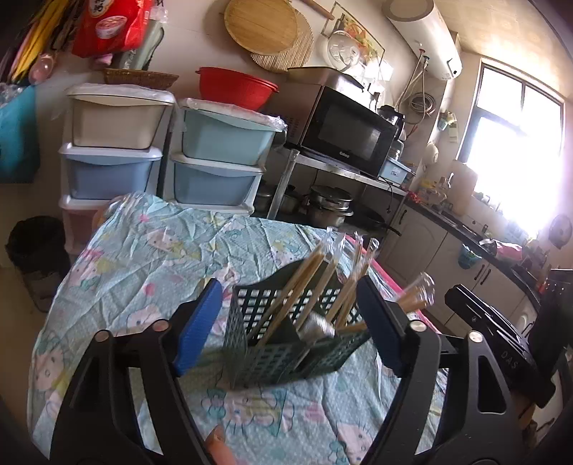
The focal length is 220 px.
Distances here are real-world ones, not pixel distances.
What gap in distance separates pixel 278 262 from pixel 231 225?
17.0 cm

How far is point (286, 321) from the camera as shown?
227 mm

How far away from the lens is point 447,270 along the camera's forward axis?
1236mm

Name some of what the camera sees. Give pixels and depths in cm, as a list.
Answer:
- wrinkled pale-blue cartoon-print cloth [154, 258]: 35.8 cm

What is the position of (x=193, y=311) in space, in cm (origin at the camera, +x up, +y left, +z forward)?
(-3.6, 4.0, 8.6)

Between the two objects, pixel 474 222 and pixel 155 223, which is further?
pixel 474 222

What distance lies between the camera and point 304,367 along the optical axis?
24.4 centimetres

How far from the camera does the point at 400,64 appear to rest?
124.3cm

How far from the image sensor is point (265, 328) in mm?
256

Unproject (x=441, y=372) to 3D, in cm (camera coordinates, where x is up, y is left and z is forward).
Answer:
(-30.5, -32.8, 30.0)

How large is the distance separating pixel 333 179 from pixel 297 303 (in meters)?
1.330

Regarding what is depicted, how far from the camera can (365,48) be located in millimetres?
1020

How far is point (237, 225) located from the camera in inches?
22.93

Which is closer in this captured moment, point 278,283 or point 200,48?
point 278,283

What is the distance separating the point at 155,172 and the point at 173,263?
1.261 feet

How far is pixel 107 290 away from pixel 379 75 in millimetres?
1810

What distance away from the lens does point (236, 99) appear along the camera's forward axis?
1.912ft

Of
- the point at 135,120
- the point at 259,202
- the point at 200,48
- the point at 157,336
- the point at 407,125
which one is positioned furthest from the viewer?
the point at 407,125
